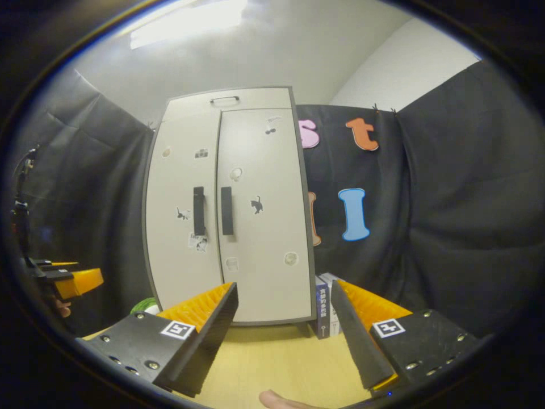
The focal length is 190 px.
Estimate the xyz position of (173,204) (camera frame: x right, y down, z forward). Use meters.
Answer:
(-0.302, -0.001, 0.496)

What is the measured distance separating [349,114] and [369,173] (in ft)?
1.608

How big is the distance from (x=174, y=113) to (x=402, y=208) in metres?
1.325

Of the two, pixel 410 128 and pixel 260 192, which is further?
pixel 410 128

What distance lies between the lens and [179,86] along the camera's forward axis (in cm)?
155.9

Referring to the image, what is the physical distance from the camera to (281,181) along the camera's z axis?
1.716ft

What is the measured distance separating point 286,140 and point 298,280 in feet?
1.603

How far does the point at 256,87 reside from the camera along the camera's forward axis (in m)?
0.613

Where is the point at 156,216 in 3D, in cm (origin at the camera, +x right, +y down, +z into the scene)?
(-36.2, 4.0, 48.2)

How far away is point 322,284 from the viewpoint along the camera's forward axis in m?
0.507

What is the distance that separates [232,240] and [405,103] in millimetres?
1509

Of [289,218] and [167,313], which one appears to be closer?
[167,313]

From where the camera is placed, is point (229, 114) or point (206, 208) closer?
point (206, 208)

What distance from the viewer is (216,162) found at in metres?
0.525

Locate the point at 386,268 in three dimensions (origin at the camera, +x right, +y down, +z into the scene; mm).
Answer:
(695, 445, 895)

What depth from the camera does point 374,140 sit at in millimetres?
962

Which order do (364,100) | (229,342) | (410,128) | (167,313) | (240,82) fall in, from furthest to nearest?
(240,82) → (364,100) → (410,128) → (229,342) → (167,313)

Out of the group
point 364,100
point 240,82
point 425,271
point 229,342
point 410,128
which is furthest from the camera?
point 240,82

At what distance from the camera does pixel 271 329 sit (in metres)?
0.535

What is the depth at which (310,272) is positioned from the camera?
1.567 ft

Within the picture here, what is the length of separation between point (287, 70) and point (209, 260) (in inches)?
89.27

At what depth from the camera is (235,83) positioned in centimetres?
172.9

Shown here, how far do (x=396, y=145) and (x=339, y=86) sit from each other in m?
1.580
